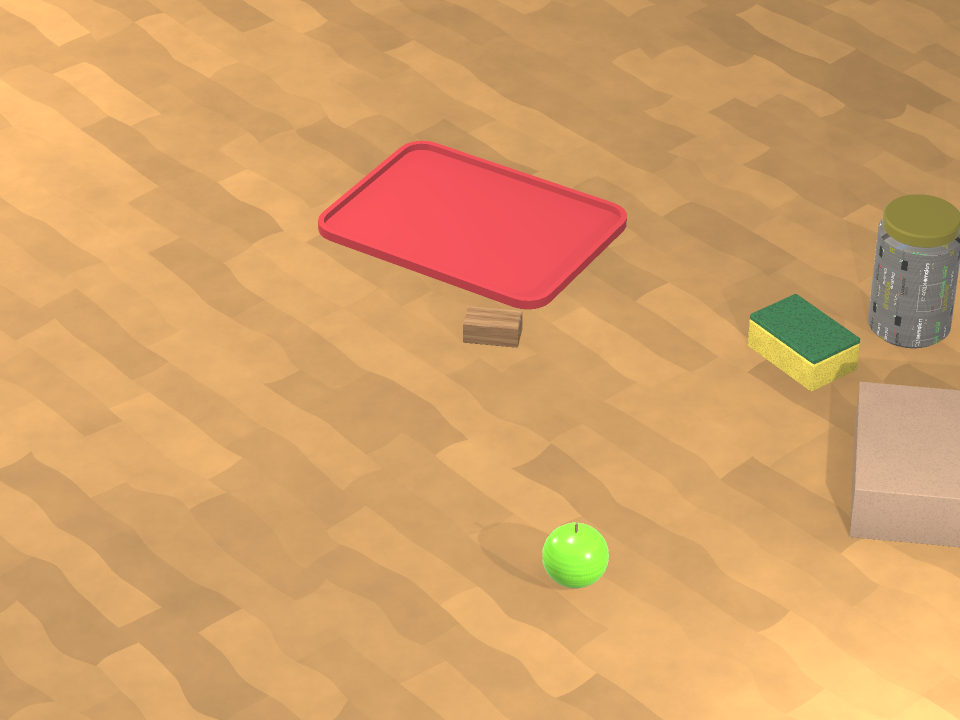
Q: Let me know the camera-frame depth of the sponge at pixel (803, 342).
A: 2.77 m.
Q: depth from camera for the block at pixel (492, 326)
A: 2.82 m.
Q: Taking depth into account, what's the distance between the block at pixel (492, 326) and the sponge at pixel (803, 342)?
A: 0.32 m.
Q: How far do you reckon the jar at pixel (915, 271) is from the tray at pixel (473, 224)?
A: 0.51 m.
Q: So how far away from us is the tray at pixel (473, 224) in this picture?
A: 3.01 m.
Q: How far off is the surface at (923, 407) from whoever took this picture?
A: 2.66 m.
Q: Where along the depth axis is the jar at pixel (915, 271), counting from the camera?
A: 2.77 m.
